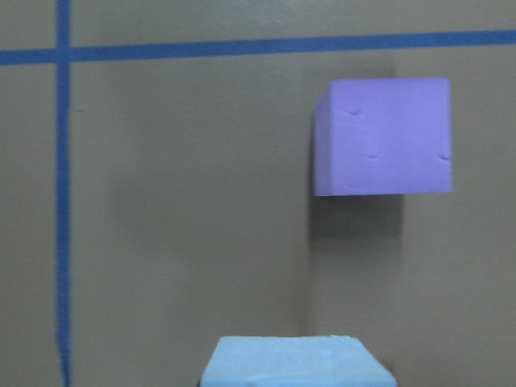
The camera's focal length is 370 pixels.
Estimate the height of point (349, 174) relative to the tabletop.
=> 61mm
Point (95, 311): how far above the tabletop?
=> 0mm
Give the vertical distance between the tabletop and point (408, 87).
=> 60mm
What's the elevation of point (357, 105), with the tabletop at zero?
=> 60mm
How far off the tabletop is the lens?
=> 243mm
